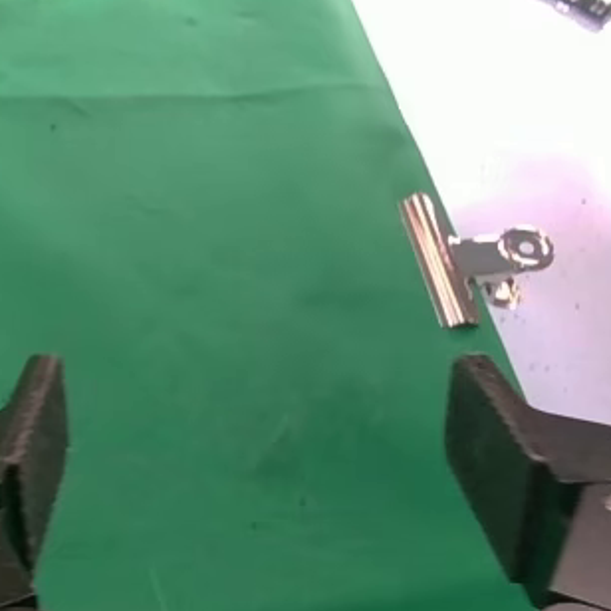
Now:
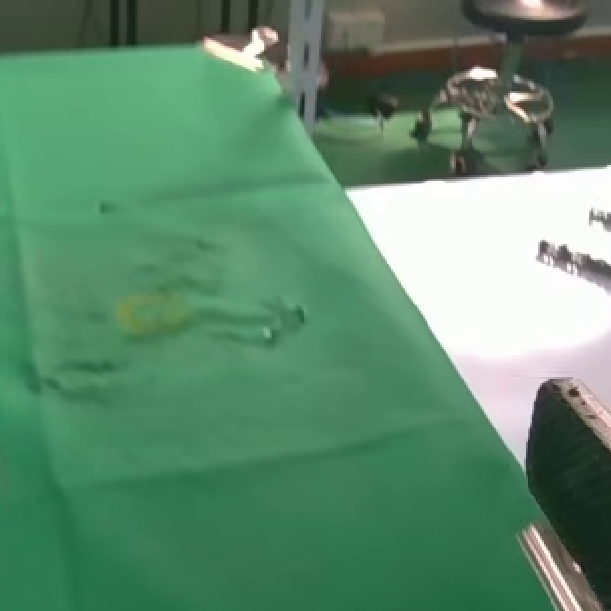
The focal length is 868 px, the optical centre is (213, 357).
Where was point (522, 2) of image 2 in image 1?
out of view
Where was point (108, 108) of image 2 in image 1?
out of view
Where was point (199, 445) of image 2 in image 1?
[75, 74]
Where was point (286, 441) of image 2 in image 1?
[173, 83]
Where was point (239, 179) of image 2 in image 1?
out of view
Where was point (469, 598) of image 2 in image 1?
[337, 255]
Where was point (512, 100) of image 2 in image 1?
out of view
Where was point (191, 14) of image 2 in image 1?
out of view
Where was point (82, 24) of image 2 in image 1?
out of view
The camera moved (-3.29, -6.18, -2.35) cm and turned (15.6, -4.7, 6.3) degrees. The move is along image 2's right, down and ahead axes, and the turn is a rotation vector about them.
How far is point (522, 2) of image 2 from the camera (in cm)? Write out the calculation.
Same point in image 1: out of view, so can't triangulate
Depth ≈ 207.2 cm
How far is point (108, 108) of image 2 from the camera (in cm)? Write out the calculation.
Same point in image 1: out of view, so can't triangulate
Depth ≈ 78.1 cm
